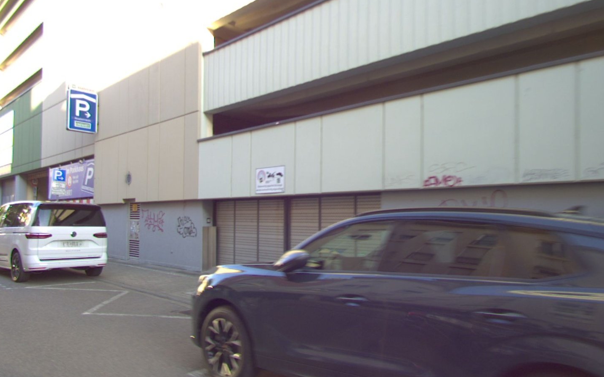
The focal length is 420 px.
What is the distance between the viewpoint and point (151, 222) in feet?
44.8

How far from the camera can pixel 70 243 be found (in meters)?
10.1

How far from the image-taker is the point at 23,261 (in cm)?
944

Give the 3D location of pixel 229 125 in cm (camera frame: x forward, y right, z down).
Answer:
(1726, -294, -248)

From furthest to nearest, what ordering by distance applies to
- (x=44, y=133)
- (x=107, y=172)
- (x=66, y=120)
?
(x=44, y=133)
(x=66, y=120)
(x=107, y=172)

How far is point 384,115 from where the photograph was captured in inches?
300

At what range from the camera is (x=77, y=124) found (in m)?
16.1

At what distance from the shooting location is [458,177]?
6.60 meters

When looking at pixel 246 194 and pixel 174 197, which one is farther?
pixel 174 197

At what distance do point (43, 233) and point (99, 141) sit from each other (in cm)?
765

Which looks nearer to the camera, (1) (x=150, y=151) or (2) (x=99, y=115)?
(1) (x=150, y=151)

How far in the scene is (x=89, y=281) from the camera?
34.9 feet

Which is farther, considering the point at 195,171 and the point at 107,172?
the point at 107,172

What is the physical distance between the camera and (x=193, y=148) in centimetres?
1189

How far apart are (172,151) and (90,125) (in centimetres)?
580

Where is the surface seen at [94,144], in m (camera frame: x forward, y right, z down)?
(17.02, -8.30, -1.72)

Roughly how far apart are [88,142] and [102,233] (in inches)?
327

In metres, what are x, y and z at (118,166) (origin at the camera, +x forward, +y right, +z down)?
(15.25, -6.60, -0.77)

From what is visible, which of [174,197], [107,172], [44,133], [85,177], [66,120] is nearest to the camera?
[174,197]

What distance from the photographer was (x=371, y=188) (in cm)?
772

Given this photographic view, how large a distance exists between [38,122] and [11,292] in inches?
660

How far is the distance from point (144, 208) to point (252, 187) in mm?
5747

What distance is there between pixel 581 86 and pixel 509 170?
1.36m
